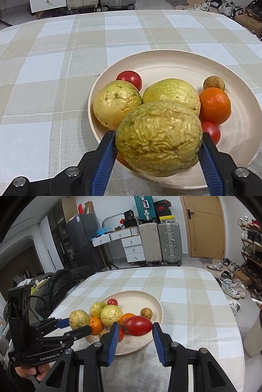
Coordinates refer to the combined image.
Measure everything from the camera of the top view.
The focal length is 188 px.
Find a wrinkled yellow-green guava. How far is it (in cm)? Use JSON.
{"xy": [159, 140], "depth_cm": 10.1}
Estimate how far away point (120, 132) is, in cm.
11.2
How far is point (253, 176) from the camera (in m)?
0.069
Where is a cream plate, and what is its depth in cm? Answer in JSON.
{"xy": [248, 109], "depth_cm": 24.2}
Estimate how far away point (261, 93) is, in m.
0.302
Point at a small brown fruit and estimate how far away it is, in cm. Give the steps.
Location: (214, 82)
Opposite edges: (203, 82), (224, 83)
Size in the image = sqrt((224 - 203)**2 + (83 - 82)**2) = 21 px
Real size ~ 3.0 cm
Depth = focal length * real size / size in the image = 188 * 3.0 / 21 = 26.9 cm
